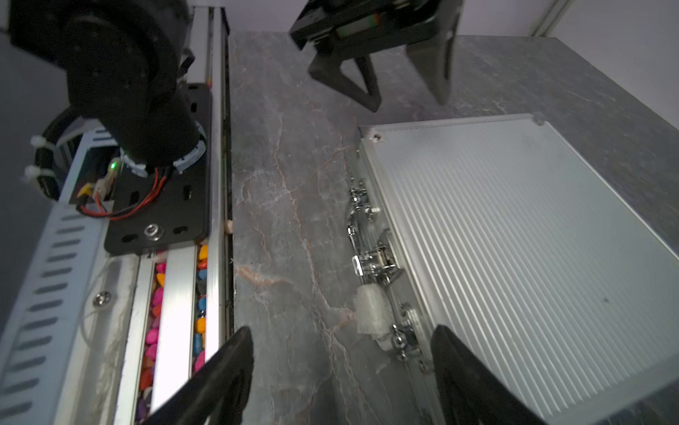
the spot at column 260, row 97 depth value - 30.6 centimetres.
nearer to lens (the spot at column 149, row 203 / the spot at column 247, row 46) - The spot at column 149, row 203.
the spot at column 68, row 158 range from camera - 22.7 centimetres.
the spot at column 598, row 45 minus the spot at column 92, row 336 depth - 33.0 centimetres.
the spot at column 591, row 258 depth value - 16.4 centimetres.
